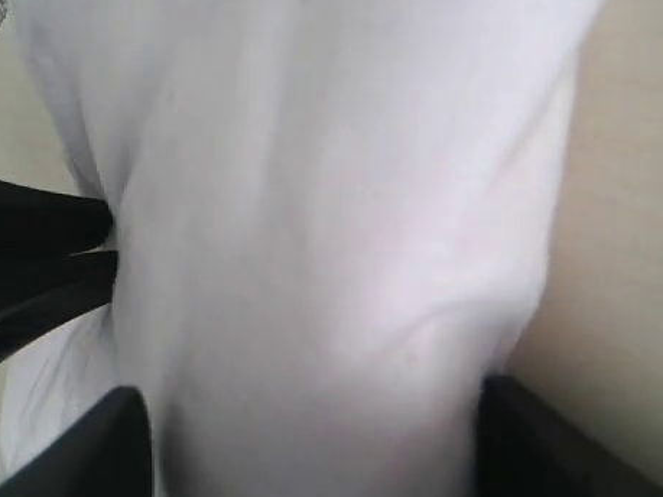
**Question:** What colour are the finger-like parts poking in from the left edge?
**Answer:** Black

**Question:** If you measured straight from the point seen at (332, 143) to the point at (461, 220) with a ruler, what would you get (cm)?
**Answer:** approximately 2.3 centimetres

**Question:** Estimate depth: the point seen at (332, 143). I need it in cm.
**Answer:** approximately 10.7 centimetres

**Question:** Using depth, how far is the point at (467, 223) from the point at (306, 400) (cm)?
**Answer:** approximately 3.6 centimetres

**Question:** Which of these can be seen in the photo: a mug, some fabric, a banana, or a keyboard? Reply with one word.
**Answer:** Fabric

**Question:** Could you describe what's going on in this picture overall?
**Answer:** A close, blurry view shows a piece of white, softly folded cloth filling most of the frame, over a pale tan surface. Black finger-like parts, probably the gripper's, reach in from the left, and more dark blurred shapes sit at the bottom corners. The cloth seems to be bunched up close to the camera.

